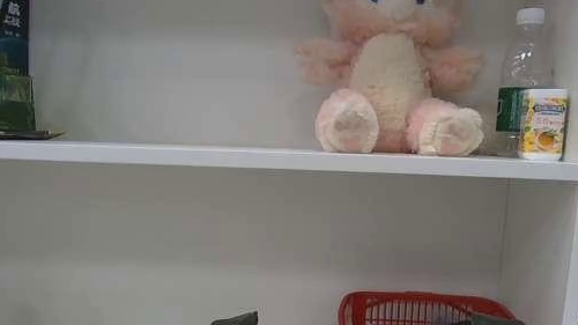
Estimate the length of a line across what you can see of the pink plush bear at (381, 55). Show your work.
True size ≈ 23.1 cm
Edge pixels: (300, 56), (478, 54)
Size in pixels = √((478 − 300)² + (56 − 54)²) = 178 px
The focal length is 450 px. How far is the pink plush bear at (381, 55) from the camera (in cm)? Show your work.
Distance = focal length × true size ÷ size in pixels = 450 × 23.1 ÷ 178 = 58.4 cm
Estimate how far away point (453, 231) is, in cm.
72.8
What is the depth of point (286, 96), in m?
0.701
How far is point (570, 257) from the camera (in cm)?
48.7
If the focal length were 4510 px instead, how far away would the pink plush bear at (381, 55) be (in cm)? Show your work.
Distance = focal length × true size ÷ size in pixels = 4510 × 23.1 ÷ 178 = 585.3 cm
